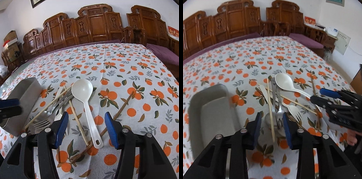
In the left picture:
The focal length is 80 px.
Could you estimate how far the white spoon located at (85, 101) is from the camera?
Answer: 19.6 centimetres
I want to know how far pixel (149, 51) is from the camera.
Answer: 38.8 centimetres
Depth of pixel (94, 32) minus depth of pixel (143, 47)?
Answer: 61.4 centimetres
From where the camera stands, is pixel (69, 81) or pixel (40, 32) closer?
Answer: pixel (69, 81)
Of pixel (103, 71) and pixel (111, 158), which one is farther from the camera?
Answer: pixel (103, 71)
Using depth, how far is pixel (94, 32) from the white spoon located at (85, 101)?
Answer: 123.0 centimetres
